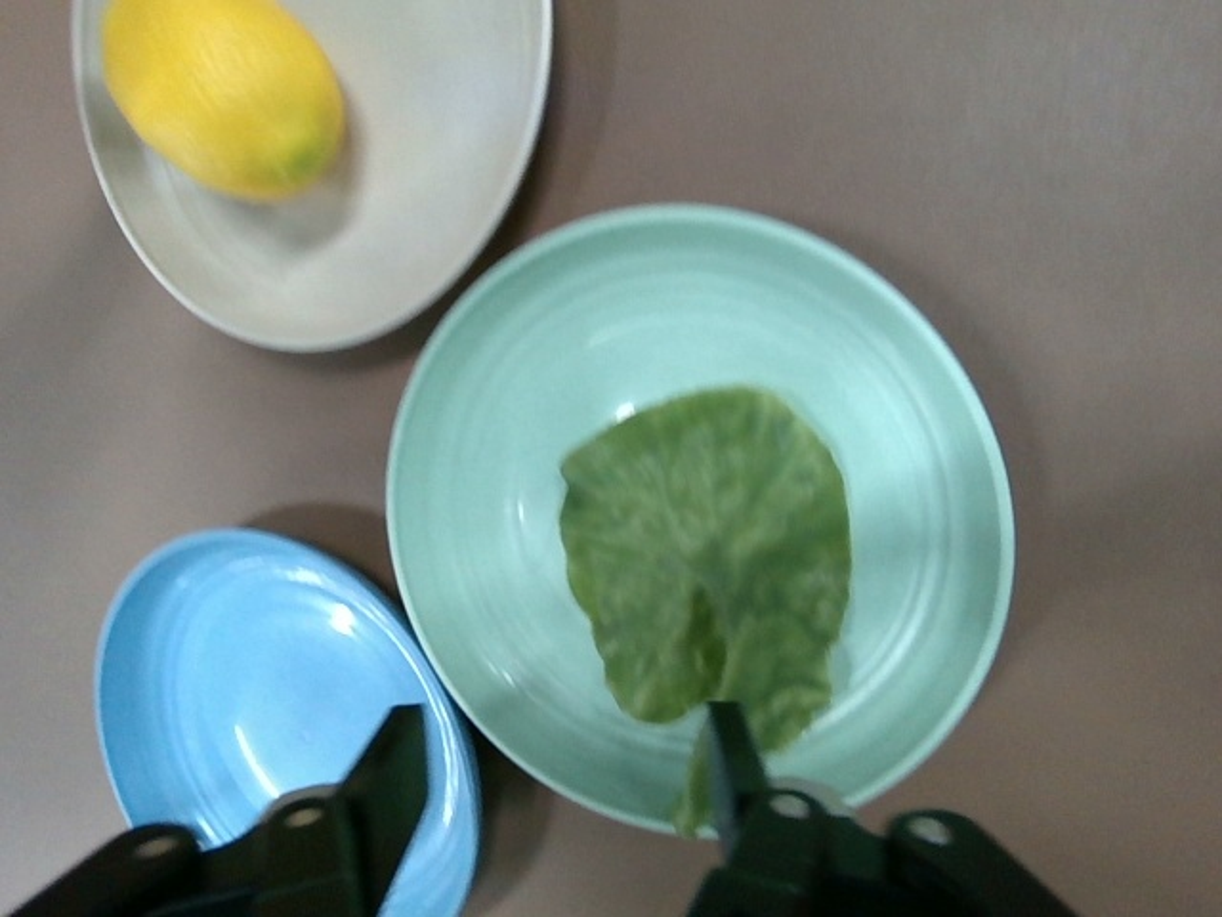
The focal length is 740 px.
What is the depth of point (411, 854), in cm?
30.1
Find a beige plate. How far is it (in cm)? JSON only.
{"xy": [430, 172], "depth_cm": 25.6}
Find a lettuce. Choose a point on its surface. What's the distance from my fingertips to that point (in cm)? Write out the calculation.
Where the fingertips would meet: pixel (566, 730), depth ≈ 16.4 cm
Lettuce: pixel (716, 554), depth ≈ 23.0 cm
Forward = object depth - fingertip depth = 23.0 - 16.4 = 6.6 cm
Right of the fingertips ≈ 4.2 cm
Down from the fingertips ≈ -3.1 cm
Distance = sqrt(forward^2 + right^2 + down^2) = sqrt(6.6^2 + 4.2^2 + (-3.1)^2) = 8.4 cm
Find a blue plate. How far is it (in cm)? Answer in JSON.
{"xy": [231, 690], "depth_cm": 32.8}
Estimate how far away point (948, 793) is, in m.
0.237
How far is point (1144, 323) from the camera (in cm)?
20.0
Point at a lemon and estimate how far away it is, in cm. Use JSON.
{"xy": [220, 86], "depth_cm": 22.0}
